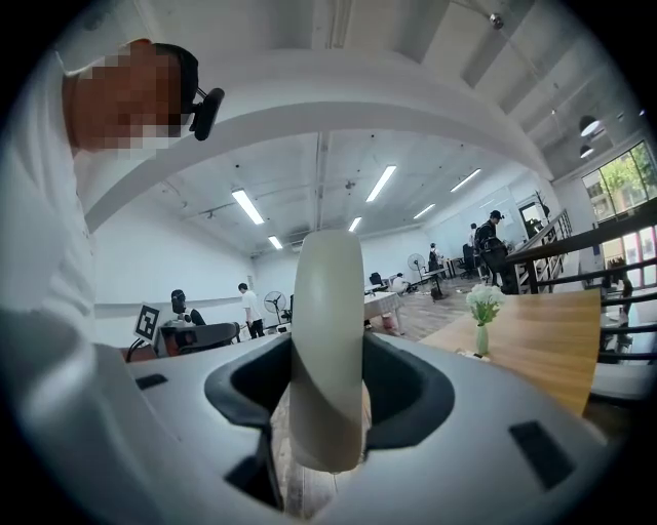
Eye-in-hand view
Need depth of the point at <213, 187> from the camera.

Approximately 92.5 inches

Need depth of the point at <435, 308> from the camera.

Approximately 117.1 inches

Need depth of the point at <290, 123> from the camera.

Approximately 28.8 inches

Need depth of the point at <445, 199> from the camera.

Approximately 194.3 inches

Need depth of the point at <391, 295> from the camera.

Approximately 95.9 inches

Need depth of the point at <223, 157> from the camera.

Approximately 75.0 inches

